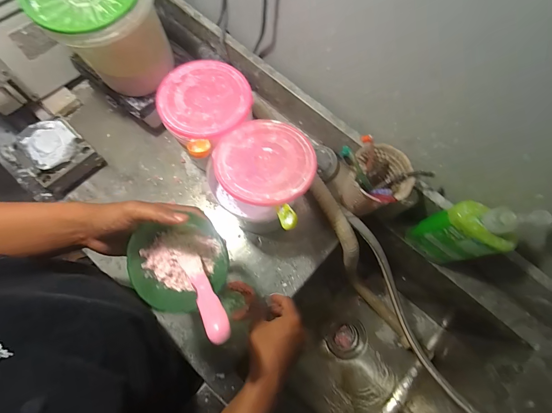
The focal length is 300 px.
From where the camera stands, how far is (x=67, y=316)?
31.0 centimetres

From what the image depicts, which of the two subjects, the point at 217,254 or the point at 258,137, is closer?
the point at 217,254

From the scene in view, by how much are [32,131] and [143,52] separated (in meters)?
0.258

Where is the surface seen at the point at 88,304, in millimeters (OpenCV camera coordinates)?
(-217, 114, 342)

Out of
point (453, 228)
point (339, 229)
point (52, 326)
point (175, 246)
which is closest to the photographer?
point (52, 326)

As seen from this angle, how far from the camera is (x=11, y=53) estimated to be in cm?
65.6

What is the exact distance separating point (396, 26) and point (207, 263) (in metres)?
0.426

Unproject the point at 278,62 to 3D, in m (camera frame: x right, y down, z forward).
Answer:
(0.004, -0.284, 0.582)

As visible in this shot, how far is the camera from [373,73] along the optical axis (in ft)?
1.536

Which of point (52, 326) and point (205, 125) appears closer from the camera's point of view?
point (52, 326)

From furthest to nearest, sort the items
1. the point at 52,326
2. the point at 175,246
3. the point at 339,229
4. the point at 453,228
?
the point at 339,229 > the point at 453,228 > the point at 175,246 > the point at 52,326

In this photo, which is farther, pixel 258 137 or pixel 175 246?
pixel 258 137

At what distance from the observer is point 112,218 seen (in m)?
0.344

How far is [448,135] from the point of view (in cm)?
44.7

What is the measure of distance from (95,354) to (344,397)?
681 mm

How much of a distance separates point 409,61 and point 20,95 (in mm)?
719

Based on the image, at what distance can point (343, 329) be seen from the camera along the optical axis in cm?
86.7

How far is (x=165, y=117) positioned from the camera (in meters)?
0.483

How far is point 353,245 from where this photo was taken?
58.1 cm

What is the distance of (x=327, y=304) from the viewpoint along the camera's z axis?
84.0cm

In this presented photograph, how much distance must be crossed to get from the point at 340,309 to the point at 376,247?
0.307 metres

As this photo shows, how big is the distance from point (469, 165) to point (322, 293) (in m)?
0.528

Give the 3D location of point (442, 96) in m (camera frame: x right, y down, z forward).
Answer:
(0.241, -0.159, 0.430)
